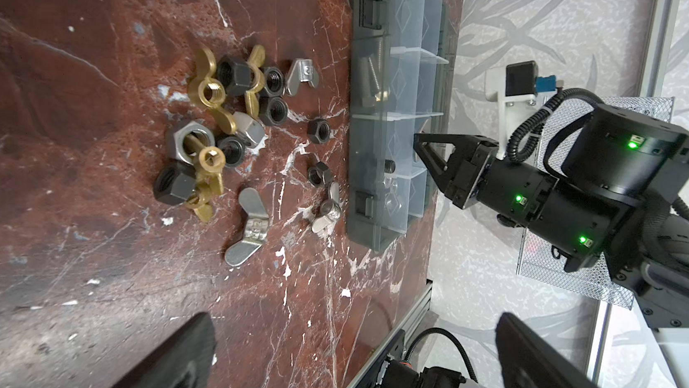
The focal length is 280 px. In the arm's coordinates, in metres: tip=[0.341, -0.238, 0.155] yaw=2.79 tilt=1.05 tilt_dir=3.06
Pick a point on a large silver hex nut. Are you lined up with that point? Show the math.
Large silver hex nut: pixel (250, 131)
Spot straight below the gripper: (153, 232)
Error right in the image ≈ 0.053 m
Error up in the image ≈ 0.053 m
Image right, in the arm's axes = (cos(yaw), sin(yaw)) = (cos(2.79), sin(2.79)) = (-0.939, 0.344)
Image up, in the arm's axes = (-sin(yaw), cos(yaw)) = (-0.344, -0.939)
Move = error right × image right + error up × image up = 0.053 × (-0.939, 0.344) + 0.053 × (-0.344, -0.939) = (-0.068, -0.032) m
Goal = tip + move = (0.341, -0.238) + (-0.068, -0.032) = (0.273, -0.270) m
Distance to move = √((-0.068)² + (-0.032)²) = 0.075 m
Lined up (within 0.02 m)? 0.075 ≥ 0.02, so no
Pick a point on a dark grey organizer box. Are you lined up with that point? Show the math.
Dark grey organizer box: pixel (404, 34)
Spot straight below the gripper: (153, 232)
Error right in the image ≈ 0.266 m
Error up in the image ≈ 0.140 m
Image right, in the arm's axes = (cos(yaw), sin(yaw)) = (cos(2.79), sin(2.79)) = (-0.939, 0.344)
Image up, in the arm's axes = (-sin(yaw), cos(yaw)) = (-0.344, -0.939)
Move = error right × image right + error up × image up = 0.266 × (-0.939, 0.344) + 0.140 × (-0.344, -0.939) = (-0.298, -0.040) m
Goal = tip + move = (0.341, -0.238) + (-0.298, -0.040) = (0.043, -0.278) m
Distance to move = √((-0.298)² + (-0.040)²) = 0.301 m
Lined up (within 0.02 m)? 0.301 ≥ 0.02, so no
